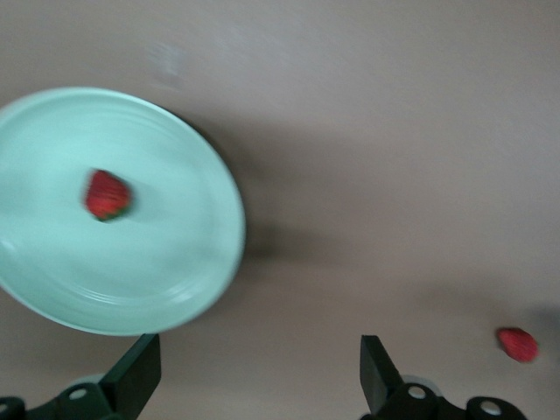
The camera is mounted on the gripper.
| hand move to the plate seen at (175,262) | 8.3 centimeters left; 0.9 centimeters up; 12.9 centimeters forward. |
